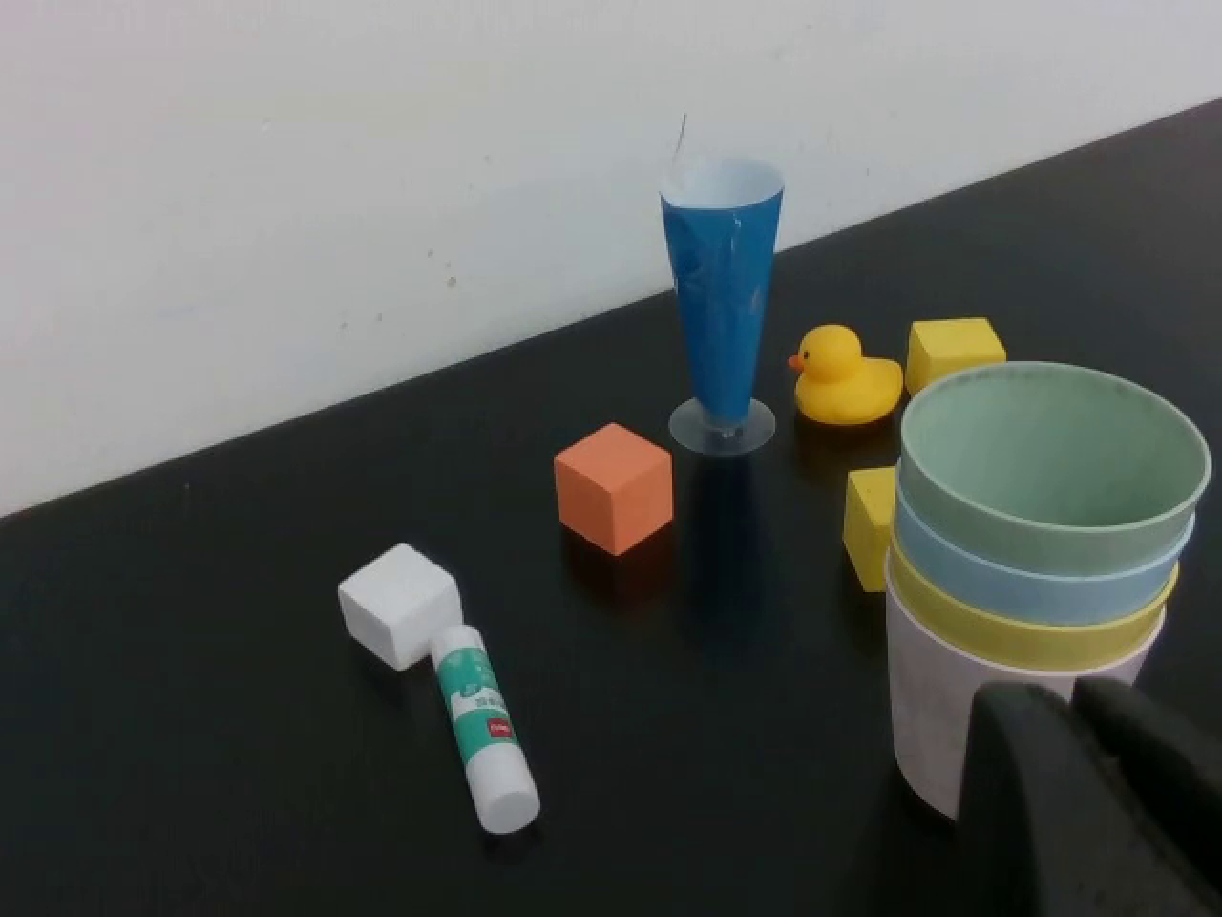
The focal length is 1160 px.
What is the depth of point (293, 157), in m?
0.56
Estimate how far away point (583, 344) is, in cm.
67.2
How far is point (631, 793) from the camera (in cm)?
40.0
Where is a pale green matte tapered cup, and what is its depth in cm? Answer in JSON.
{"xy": [1045, 467], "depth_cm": 35.5}
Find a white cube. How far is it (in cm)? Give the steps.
Position in the image: (401, 600)
Opposite edges: (362, 642), (437, 566)
Size in the image = √((437 - 362)² + (642 - 566)²) = 107 px
Actual size ≈ 4.2 cm
Distance from the camera = focal length × actual size / size in the image = 1160 × 4.2 / 107 = 45.5 cm
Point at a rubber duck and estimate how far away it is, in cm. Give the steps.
Position in the image: (846, 390)
Opposite edges: (798, 351), (885, 414)
Size in the image = √((885 - 798)² + (414 - 351)²) = 107 px
Actual size ≈ 5.3 cm
Distance from the camera = focal length × actual size / size in the image = 1160 × 5.3 / 107 = 57.5 cm
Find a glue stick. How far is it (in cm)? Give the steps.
Position in the image: (499, 778)
Opposite edges: (457, 737), (508, 720)
Size in the image = √((508 - 457)² + (737 - 720)²) = 54 px
Actual size ≈ 1.8 cm
Distance from the camera = focal length × actual size / size in the image = 1160 × 1.8 / 54 = 38.7 cm
